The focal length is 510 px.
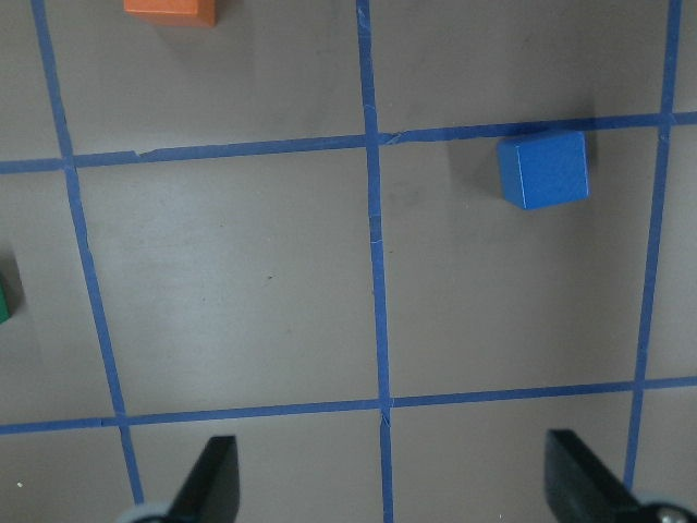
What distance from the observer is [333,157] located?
410mm

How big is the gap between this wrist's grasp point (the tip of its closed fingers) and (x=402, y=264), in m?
0.282

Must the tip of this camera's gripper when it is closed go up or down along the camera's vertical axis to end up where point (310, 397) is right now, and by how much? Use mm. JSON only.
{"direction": "down", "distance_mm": 68}

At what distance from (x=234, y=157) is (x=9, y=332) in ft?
0.847

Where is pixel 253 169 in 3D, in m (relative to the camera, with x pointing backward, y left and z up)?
(-0.411, 0.079, 0.075)

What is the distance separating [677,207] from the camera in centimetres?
42.4

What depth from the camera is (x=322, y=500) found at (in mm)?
499

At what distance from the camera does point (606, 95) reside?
15.72 inches

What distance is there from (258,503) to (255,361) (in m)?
0.155

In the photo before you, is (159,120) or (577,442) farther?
(159,120)

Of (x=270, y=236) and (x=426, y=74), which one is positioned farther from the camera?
(x=270, y=236)

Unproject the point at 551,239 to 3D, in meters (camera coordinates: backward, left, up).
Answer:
(-0.431, -0.171, 0.019)

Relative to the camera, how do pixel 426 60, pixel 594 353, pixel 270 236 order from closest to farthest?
pixel 426 60 < pixel 270 236 < pixel 594 353

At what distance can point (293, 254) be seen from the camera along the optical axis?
43.1cm

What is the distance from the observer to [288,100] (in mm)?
397

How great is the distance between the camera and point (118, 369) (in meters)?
0.458

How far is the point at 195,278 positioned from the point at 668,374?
43.8 centimetres

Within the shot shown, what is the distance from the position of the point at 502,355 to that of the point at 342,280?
0.162 meters

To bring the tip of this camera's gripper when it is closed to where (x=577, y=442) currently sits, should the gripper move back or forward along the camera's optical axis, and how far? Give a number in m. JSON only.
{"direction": "back", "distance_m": 0.026}

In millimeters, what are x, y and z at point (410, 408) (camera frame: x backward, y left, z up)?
(-472, -55, -137)

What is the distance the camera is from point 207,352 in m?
0.454

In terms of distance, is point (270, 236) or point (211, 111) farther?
point (270, 236)

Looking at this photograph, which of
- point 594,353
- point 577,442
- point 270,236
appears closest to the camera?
point 577,442

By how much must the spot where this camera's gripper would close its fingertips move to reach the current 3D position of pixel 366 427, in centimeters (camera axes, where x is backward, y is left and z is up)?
(-31.7, -0.3, -9.9)

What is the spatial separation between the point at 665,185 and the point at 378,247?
0.244 metres

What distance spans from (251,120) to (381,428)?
11.82 inches

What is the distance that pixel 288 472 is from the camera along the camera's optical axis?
49.0 centimetres
